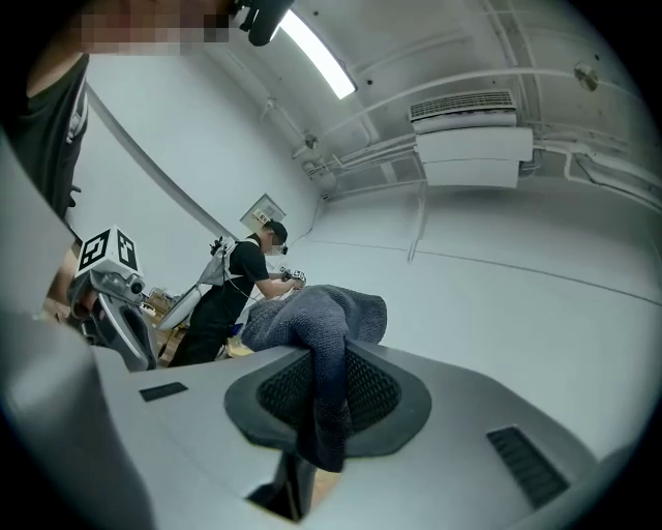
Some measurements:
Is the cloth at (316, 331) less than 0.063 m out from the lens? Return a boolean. false
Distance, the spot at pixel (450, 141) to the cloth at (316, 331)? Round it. 1.6 m
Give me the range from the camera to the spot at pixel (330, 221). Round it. 2.4 m
